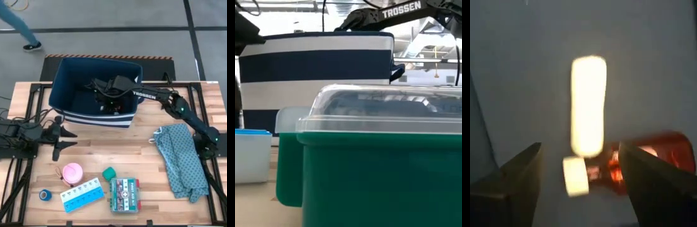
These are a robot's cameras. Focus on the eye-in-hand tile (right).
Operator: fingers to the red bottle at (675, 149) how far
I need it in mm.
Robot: 101 millimeters
